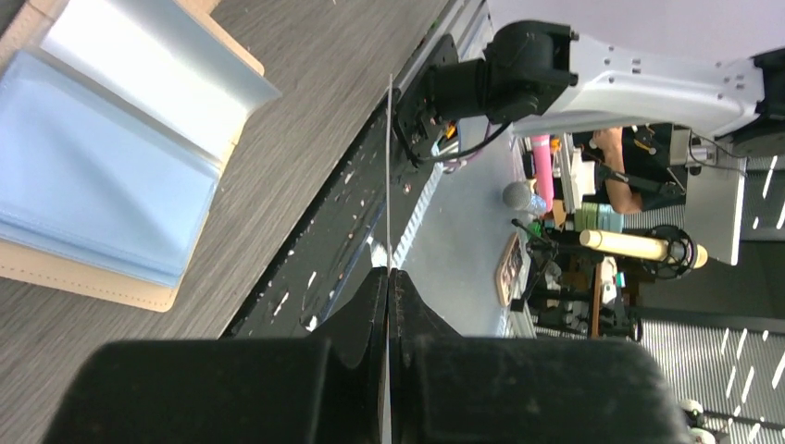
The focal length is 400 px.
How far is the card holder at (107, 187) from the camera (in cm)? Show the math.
Real size ≈ 7.0 cm
Edges: (63, 256), (118, 106)
Size in pixels = √((118 - 63)² + (256 - 106)²) = 160 px
Distance from the camera = focal length · real size / size in pixels = 400 · 7.0 / 160 = 17.5 cm
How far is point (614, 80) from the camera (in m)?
0.378
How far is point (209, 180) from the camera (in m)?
0.219
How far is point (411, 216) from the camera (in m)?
0.429
